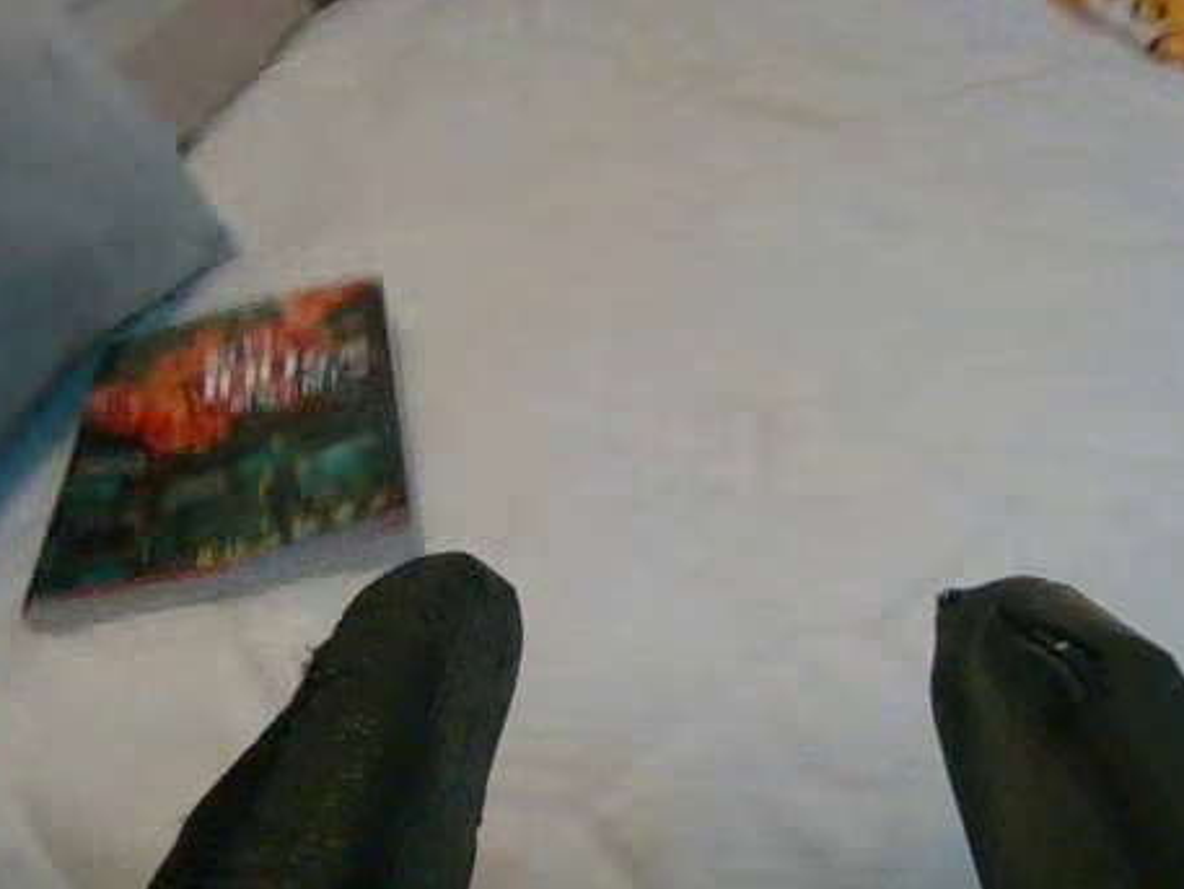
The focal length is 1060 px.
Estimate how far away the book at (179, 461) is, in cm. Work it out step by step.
Physical size ≈ 14.1 cm
Edge pixels: (59, 490), (397, 410)
Size in pixels = sqrt((397 - 59)^2 + (490 - 410)^2) = 347 px
Distance = focal length * physical size / size in pixels = 1060 * 14.1 / 347 = 43.1 cm
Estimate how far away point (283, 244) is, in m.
0.632
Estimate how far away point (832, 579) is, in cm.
38.4
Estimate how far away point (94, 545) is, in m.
0.407
